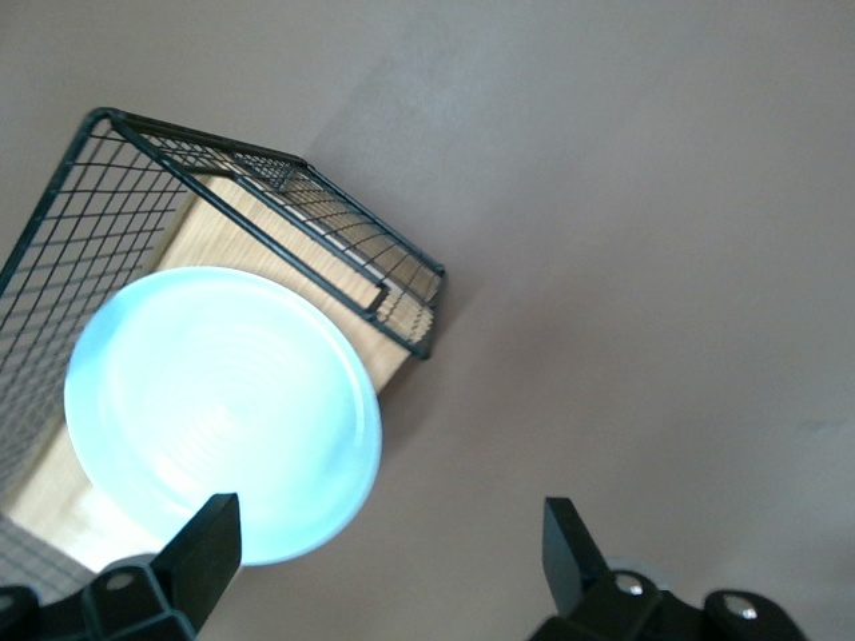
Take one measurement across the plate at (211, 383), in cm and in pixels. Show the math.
True size ≈ 18.1 cm
Opposite edges: (67, 371), (378, 454)
Size in pixels = √((378 − 67)² + (454 − 371)²) = 322 px
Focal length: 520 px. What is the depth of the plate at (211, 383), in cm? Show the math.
Distance = focal length × true size / size in pixels = 520 × 18.1 / 322 = 29.2 cm
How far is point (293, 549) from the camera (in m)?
0.313
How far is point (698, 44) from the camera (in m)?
0.395
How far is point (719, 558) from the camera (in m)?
0.498
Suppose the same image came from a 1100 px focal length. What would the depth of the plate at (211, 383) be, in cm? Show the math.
Distance = focal length × true size / size in pixels = 1100 × 18.1 / 322 = 61.8 cm
